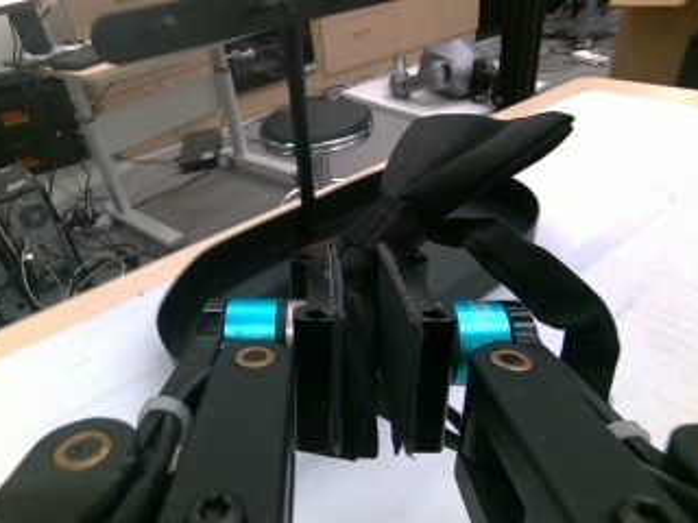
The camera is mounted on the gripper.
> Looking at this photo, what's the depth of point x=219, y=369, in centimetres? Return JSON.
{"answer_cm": 6.7}
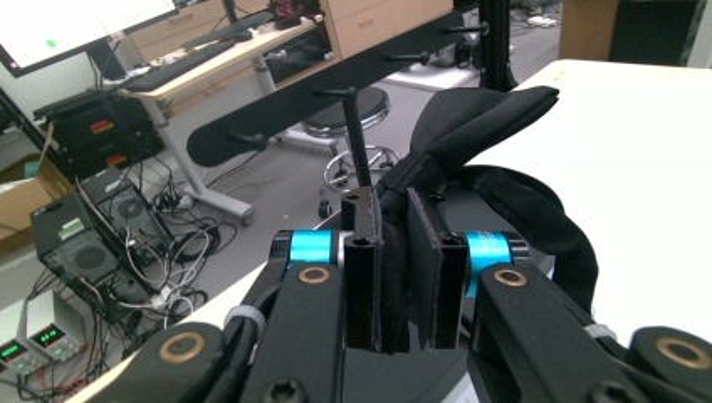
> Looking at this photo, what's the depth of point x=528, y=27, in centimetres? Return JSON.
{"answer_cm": 276.5}
